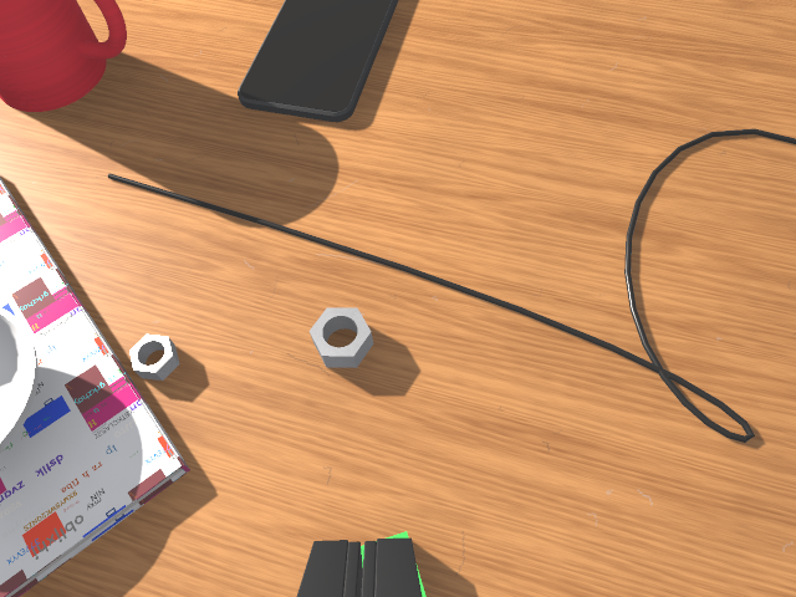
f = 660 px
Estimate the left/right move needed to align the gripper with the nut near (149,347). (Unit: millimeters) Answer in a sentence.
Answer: Relative to the jaws, the side-to-side position of the nut near (149,347) is 117 millimeters left.
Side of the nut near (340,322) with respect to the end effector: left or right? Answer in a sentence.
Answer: Measured against the claw, the nut near (340,322) lies left.
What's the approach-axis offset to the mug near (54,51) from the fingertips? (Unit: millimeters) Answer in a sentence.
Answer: Along the gripper's pointing direction, the mug near (54,51) lies ahead of the fingertips by 333 millimeters.
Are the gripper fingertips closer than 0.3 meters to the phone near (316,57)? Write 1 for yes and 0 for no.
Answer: 0
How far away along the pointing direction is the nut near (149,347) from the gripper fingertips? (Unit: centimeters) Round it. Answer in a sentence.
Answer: Measured along the approach axis, the fingertips are short of the nut near (149,347) by 20 centimeters.
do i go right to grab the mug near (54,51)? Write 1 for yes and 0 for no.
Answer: 0
